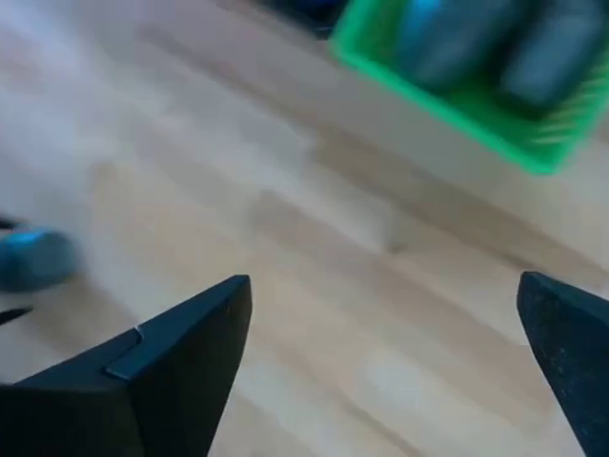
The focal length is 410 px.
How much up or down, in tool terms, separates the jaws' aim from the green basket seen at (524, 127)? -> up 2.9 cm
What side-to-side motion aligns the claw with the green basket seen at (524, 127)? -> right 7.5 cm
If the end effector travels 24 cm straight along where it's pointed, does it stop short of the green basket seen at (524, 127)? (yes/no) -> no
